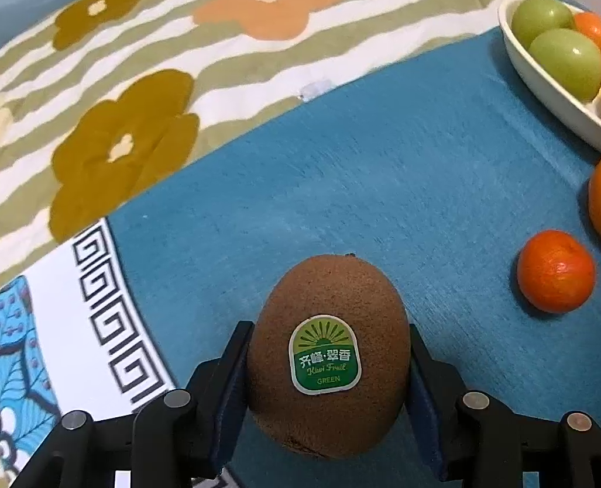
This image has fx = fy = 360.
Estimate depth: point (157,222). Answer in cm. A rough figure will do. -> Approximately 17 cm.
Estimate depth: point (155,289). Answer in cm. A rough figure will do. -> Approximately 16 cm.
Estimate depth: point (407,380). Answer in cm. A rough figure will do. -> Approximately 9 cm.
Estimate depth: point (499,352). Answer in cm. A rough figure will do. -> Approximately 13 cm.
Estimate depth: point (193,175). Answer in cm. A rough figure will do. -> Approximately 19 cm.
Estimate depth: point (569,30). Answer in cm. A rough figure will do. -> Approximately 15 cm.
